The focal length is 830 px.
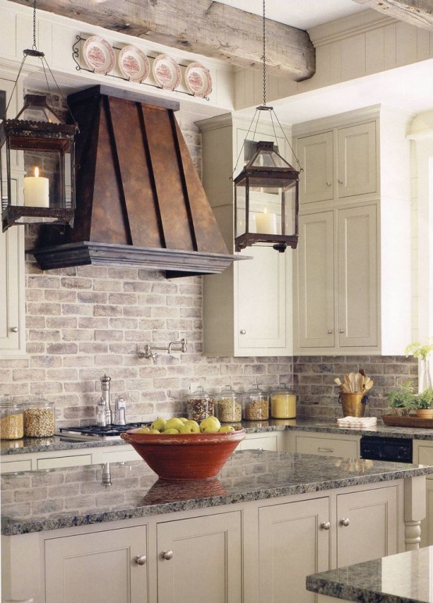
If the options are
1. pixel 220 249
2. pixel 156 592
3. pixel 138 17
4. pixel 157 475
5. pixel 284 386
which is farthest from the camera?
pixel 284 386

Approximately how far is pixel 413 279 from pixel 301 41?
1.81 m

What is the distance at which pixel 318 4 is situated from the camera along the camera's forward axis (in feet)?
16.0

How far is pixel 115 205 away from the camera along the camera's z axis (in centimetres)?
491

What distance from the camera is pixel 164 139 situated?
5.33m

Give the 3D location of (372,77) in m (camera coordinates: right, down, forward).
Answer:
(0.93, -1.34, 4.95)

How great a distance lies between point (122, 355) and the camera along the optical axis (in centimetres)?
545

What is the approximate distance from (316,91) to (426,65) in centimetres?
77

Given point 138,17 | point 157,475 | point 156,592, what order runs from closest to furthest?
point 156,592
point 157,475
point 138,17

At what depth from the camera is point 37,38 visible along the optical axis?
467cm

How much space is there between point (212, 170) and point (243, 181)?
2.34 m

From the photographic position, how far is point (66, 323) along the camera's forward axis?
5.18 m

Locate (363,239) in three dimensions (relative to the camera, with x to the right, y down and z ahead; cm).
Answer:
(100, -42, 566)

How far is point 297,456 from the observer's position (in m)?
3.73

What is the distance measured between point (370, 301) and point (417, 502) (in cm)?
234

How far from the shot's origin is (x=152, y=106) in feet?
17.4

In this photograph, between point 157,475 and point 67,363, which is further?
point 67,363

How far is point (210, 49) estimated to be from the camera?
4820 mm

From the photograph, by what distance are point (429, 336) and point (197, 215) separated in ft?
5.96

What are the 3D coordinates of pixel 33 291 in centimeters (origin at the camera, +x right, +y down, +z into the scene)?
(-111, -6, 506)

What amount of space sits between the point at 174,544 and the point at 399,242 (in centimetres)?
354

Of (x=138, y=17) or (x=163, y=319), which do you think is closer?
(x=138, y=17)
